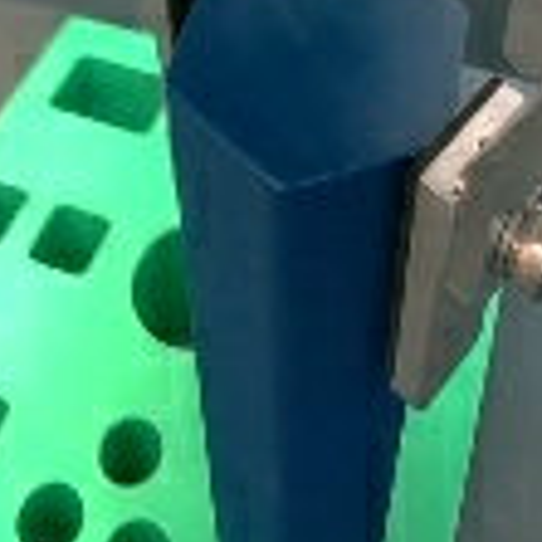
Question: distance from camera to the point at (x=217, y=441)? (Unit: centimeters)
Answer: 17.2

Question: What is the true 3D distance from the point at (x=368, y=85) to the point at (x=510, y=534)? (Unit: centimeters)
Answer: 21.5

Question: Give me the direct distance from the point at (x=75, y=222) to the point at (x=500, y=441). (Unit: centimeters)
Answer: 19.7

Question: What is the distance between the camera and the point at (x=368, y=139)? (Unit: centimeters)
Answer: 12.2

Question: In the actual world, the point at (x=222, y=65) is how far from the point at (x=217, y=441)? (Unit: centimeters)
Answer: 6.8

Question: Estimate the distance between the camera and the point at (x=368, y=85). (Unit: centimeters)
Answer: 12.9

Question: the point at (x=75, y=222) or the point at (x=222, y=65) nearer to camera
Answer: point at (x=222, y=65)

Question: i need the depth for the point at (x=510, y=534)
(Unit: centimeters)
Answer: 30.0

